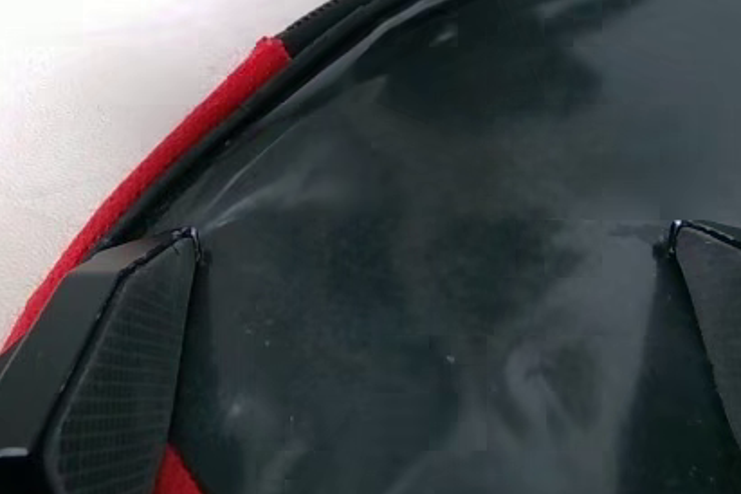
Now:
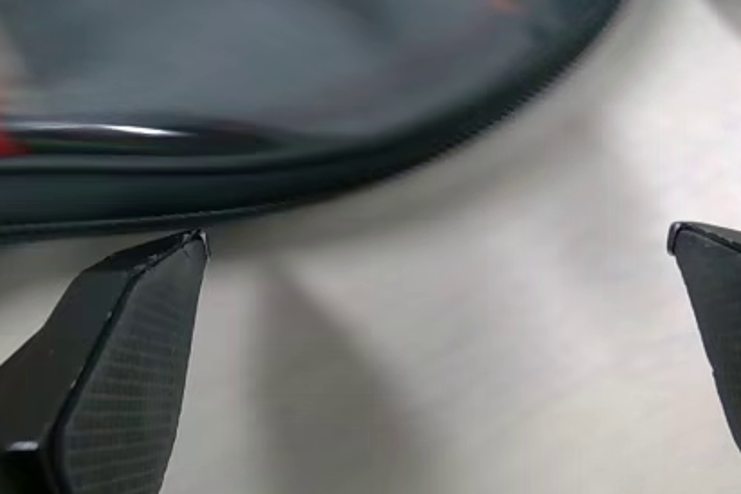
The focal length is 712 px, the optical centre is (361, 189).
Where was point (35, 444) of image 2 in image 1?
on the gripper
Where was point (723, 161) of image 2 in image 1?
out of view
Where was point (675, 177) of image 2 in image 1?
out of view
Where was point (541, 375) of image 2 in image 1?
out of view
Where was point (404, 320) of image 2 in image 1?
out of view
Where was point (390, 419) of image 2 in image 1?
out of view
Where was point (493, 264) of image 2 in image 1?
out of view
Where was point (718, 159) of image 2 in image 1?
out of view
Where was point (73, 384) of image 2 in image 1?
on the gripper
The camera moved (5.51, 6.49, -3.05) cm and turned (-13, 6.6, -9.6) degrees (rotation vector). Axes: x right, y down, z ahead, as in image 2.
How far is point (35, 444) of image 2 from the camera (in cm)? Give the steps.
In image 1: it moves with the camera, so can't triangulate
Depth ~ 5.8 cm
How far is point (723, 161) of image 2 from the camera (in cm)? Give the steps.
In image 1: out of view, so can't triangulate
Depth ~ 16.6 cm
